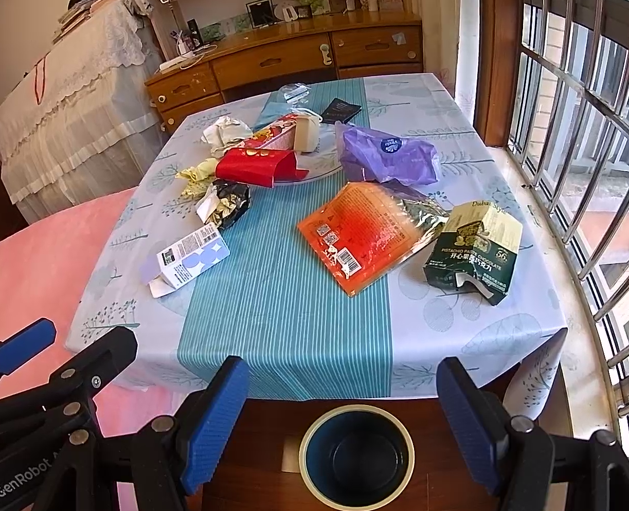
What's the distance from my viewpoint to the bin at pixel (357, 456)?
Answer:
749 mm
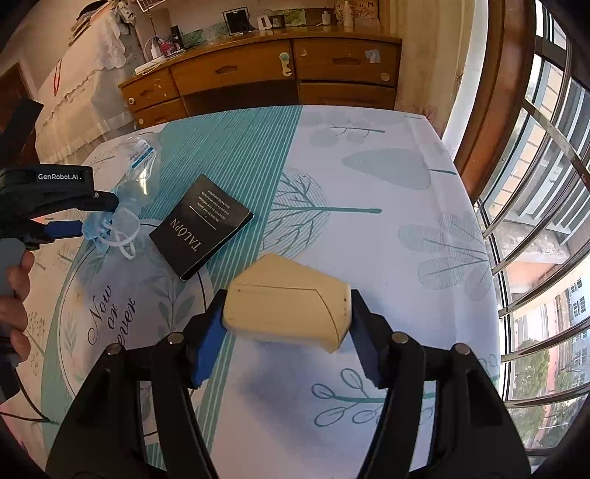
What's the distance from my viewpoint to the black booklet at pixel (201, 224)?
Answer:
165 mm
